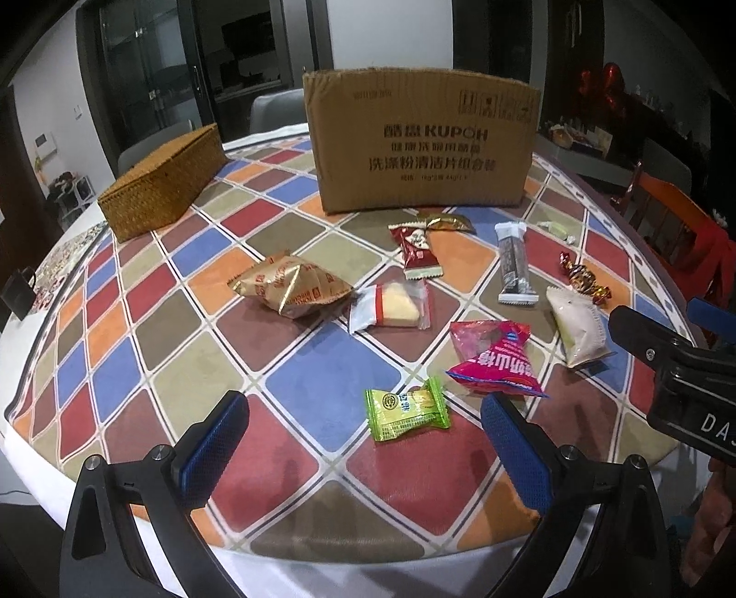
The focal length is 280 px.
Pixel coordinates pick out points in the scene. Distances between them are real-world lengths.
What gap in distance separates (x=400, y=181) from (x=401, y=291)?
0.430 feet

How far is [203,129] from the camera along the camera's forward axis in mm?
399

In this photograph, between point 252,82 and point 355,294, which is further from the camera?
point 252,82

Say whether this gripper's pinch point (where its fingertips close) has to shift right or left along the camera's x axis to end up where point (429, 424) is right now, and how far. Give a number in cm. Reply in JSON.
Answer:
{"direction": "right", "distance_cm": 3.7}

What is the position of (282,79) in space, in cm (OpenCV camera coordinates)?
(-47.1, -134.0, 116.9)

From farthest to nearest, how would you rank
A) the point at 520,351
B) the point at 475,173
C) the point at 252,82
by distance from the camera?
1. the point at 252,82
2. the point at 475,173
3. the point at 520,351

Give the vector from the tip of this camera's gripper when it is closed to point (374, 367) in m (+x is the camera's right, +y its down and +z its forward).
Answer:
(0.006, 0.000, 0.047)

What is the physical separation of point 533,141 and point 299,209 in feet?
0.90

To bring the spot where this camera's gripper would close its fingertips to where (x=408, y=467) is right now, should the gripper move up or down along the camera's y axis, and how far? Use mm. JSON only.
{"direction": "down", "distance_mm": 49}

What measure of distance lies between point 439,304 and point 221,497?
0.20 meters

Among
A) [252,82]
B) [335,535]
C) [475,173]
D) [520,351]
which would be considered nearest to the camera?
[335,535]

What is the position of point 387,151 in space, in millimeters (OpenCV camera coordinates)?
(21, -150, 233)

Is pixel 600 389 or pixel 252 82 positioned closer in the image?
pixel 600 389

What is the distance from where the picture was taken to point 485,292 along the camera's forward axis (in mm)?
209

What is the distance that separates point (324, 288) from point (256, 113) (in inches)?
28.58

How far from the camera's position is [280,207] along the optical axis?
0.32 m

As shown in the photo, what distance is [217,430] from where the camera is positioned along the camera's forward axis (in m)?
0.08

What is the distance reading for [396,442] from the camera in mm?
145

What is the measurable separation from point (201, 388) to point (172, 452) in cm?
12.6

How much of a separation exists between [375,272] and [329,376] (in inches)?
3.82

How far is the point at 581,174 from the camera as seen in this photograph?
165.6cm

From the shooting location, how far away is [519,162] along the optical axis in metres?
0.24

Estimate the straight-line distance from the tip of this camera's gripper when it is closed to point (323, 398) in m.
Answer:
0.05

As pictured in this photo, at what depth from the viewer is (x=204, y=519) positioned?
0.12 m

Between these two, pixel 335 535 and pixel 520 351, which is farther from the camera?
pixel 520 351

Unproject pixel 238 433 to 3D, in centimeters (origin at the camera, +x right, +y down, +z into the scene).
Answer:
(-4.9, 4.7, 9.6)

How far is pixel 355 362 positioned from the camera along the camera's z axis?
18.1 cm
